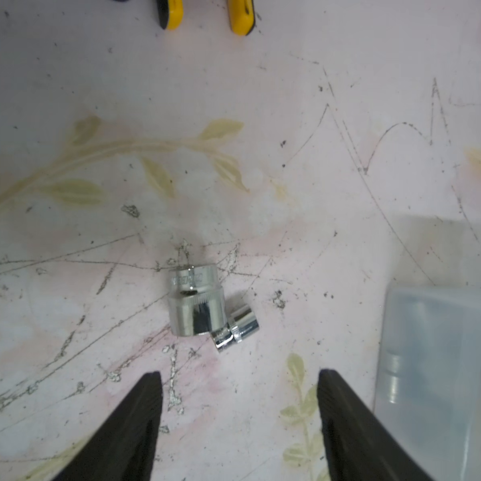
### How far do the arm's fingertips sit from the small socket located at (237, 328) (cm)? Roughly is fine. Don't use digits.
Seven centimetres.

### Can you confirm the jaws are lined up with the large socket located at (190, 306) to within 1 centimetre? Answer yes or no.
No.

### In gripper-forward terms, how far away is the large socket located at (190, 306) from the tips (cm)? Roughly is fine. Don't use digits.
Five centimetres.

